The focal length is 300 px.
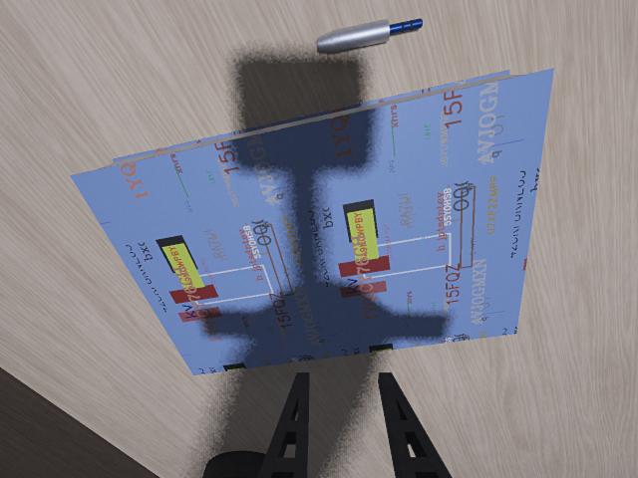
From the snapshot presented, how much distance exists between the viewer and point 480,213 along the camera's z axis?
0.14 meters

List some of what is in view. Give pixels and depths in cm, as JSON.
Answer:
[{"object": "book", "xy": [336, 225], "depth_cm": 13.9}, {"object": "plug", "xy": [364, 35], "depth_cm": 12.3}]

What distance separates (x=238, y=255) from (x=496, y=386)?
231 mm

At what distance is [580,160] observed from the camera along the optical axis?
153mm

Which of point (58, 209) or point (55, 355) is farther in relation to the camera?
point (55, 355)

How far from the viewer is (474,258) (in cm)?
14.7

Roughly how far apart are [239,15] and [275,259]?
108 millimetres

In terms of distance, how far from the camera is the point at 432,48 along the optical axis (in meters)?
0.13

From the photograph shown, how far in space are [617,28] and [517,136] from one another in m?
0.07

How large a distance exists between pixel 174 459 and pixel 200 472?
1.30 inches

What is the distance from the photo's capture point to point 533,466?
0.972 feet

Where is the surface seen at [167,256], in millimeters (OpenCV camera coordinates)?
(-75, 9, 149)

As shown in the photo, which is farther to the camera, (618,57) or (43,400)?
(43,400)

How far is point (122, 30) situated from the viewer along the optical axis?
130 mm

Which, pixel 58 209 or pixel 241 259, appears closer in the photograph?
pixel 241 259

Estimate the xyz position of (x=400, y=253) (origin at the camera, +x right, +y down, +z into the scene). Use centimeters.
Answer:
(4.0, 0.7, 14.6)

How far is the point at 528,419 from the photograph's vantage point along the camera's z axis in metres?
0.26

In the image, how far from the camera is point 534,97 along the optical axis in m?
0.11
